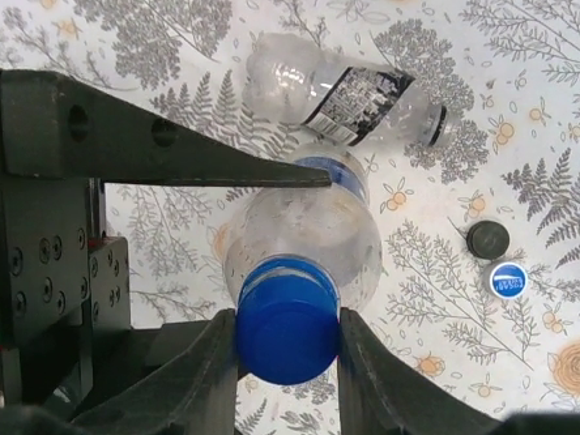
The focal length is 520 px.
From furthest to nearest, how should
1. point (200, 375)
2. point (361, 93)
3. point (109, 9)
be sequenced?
point (109, 9) → point (361, 93) → point (200, 375)

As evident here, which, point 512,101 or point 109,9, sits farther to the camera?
point 109,9

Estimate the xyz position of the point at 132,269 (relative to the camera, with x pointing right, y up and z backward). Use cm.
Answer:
(-13.2, -4.4, -42.9)

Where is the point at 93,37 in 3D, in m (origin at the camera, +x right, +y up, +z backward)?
(-0.161, 0.147, -0.431)

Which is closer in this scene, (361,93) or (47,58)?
(361,93)

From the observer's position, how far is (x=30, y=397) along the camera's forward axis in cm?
14.5

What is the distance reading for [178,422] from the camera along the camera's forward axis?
2.73 inches

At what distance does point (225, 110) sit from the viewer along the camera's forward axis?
0.420 metres

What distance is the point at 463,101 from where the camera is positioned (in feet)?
1.313

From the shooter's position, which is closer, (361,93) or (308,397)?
(361,93)

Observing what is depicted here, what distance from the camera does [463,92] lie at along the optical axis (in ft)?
1.313

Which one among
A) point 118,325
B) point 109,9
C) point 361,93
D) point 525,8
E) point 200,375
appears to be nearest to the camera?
point 200,375

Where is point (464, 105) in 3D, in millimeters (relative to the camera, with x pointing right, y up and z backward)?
(134, 86, -400)

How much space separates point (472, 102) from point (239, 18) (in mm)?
193

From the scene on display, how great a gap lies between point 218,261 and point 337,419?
0.163 m

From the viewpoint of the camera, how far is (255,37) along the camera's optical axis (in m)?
0.418

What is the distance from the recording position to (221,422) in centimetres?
8.7

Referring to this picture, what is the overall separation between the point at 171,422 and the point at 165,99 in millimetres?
386

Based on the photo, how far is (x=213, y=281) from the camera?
16.62 inches

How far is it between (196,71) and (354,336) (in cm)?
34.9

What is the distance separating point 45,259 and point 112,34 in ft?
1.143

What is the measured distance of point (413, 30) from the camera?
0.404 m

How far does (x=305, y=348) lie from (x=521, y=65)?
1.125 feet
